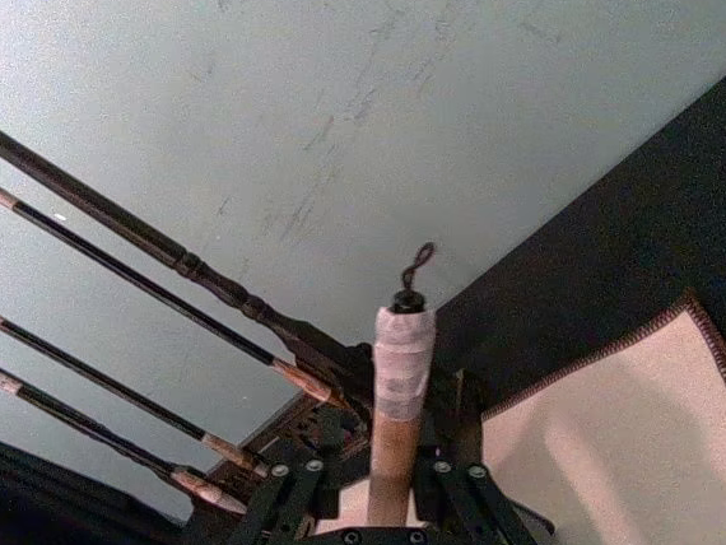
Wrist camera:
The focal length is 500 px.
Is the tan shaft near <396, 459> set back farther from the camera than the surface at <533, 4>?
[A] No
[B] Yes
A
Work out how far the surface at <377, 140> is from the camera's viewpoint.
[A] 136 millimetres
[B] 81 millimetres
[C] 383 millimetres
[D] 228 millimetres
C
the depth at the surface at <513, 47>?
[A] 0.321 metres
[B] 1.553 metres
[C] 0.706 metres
A
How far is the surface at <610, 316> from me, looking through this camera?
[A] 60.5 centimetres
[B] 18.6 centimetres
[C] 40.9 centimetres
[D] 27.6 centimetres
D
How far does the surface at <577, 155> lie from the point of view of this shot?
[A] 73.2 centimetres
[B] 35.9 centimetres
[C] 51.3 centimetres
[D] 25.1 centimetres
B
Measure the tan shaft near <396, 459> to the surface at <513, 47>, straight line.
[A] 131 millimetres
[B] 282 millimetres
B
